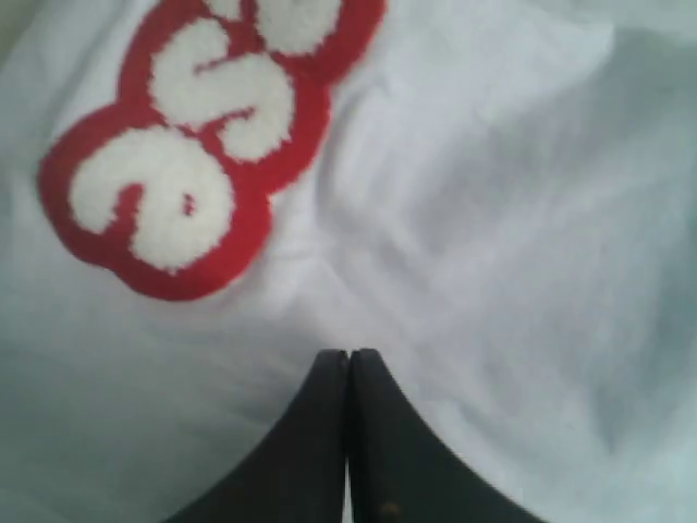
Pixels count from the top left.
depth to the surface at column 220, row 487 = 0.068 metres.
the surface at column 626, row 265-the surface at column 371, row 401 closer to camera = The surface at column 371, row 401.
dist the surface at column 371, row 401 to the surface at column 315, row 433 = 0.014 metres.
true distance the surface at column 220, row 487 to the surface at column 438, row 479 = 0.028 metres.
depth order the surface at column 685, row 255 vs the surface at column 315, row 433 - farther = The surface at column 685, row 255.
